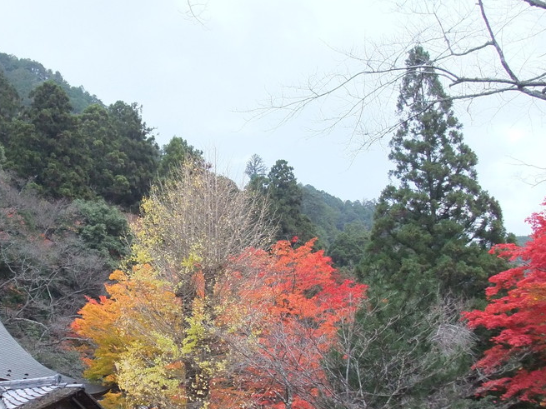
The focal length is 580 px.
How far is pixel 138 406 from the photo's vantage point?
13498 mm

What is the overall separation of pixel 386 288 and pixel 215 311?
12.8 feet

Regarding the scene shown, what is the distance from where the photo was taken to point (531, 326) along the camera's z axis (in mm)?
13204

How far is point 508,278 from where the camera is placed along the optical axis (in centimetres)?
1470

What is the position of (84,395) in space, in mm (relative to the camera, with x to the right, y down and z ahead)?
(-3088, 3133, 9040)

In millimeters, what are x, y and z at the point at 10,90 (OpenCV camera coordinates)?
(-15509, -6761, 33519)

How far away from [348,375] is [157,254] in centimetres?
671

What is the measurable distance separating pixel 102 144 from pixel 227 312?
2122cm

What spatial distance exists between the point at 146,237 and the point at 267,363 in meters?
5.68

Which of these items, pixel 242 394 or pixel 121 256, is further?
pixel 121 256

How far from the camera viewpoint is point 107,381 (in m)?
15.6

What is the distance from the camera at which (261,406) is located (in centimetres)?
1252

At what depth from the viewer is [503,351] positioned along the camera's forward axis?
49.4 feet

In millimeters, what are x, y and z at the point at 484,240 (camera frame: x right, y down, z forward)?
(7362, 1338, 21662)

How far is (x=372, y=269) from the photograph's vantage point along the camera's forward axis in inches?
740

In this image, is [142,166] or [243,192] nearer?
[243,192]

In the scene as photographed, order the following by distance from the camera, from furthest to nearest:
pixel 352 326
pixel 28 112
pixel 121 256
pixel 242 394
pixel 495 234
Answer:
pixel 28 112, pixel 121 256, pixel 495 234, pixel 242 394, pixel 352 326

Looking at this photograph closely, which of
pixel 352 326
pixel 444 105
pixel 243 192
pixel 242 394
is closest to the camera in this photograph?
pixel 444 105

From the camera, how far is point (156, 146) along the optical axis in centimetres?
3454

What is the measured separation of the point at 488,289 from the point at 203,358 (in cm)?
709

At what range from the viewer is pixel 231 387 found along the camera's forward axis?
1333 cm

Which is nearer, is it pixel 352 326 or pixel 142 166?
pixel 352 326

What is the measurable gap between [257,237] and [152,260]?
9.32 feet
